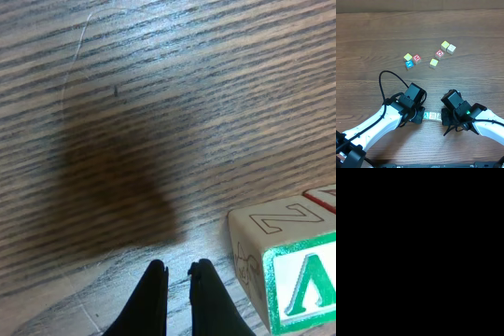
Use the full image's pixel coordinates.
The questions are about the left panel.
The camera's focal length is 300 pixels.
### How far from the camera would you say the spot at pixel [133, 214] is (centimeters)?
Estimated at 10.7 centimeters.

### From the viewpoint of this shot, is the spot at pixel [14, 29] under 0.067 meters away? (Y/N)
N.

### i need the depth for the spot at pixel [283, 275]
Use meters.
Around 0.084 meters.

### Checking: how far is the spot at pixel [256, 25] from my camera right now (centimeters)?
The depth is 9.8 centimeters.

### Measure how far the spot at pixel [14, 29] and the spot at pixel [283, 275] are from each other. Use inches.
Somewhere around 4.2 inches.

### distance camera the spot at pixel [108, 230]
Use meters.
The depth is 0.107 meters.

